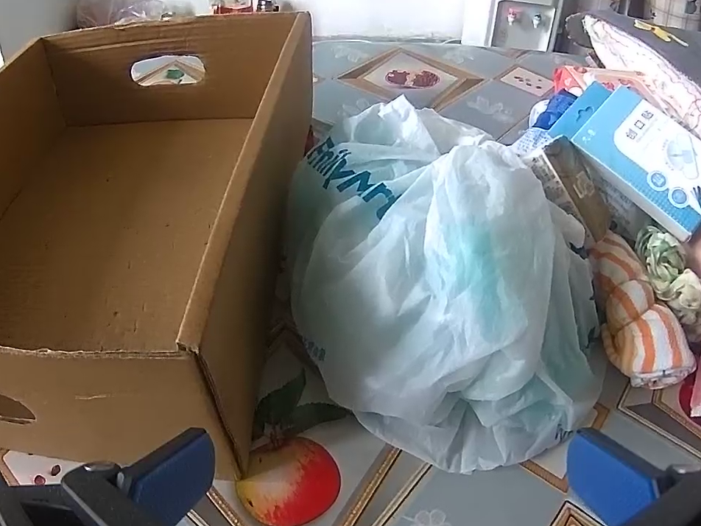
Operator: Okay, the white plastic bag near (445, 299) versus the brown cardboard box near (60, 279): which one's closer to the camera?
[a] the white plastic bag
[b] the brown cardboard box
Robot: [a]
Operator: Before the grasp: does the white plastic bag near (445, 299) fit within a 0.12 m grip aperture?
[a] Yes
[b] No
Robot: [b]
